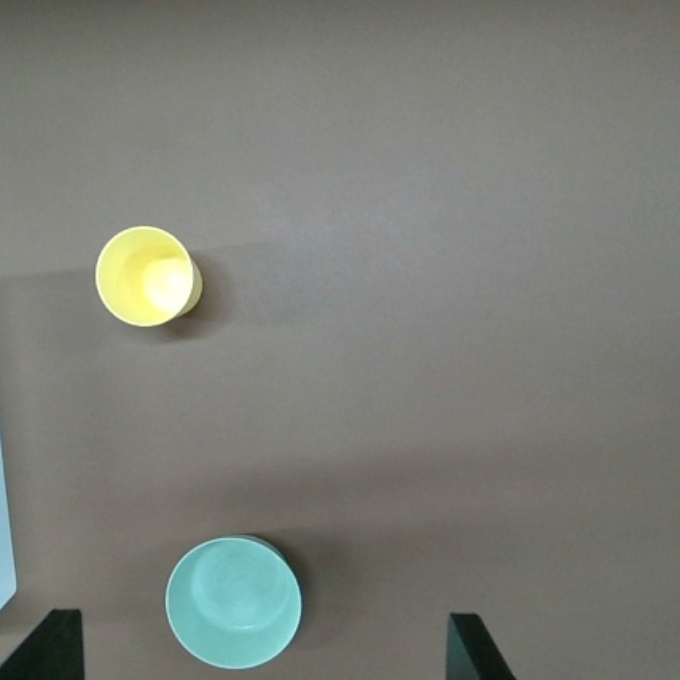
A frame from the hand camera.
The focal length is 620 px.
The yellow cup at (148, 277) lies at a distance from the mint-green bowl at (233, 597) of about 30.8 centimeters.
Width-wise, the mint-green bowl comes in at 12.1 centimeters.
